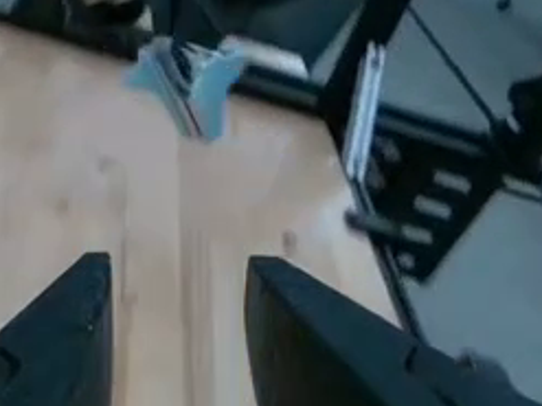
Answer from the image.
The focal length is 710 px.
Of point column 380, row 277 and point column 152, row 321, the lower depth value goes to point column 152, row 321.
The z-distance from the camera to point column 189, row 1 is 0.348 meters.
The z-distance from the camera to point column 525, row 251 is 2.751 meters.
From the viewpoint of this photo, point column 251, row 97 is 0.842 meters away.
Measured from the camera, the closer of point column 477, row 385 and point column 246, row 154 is point column 477, row 385.
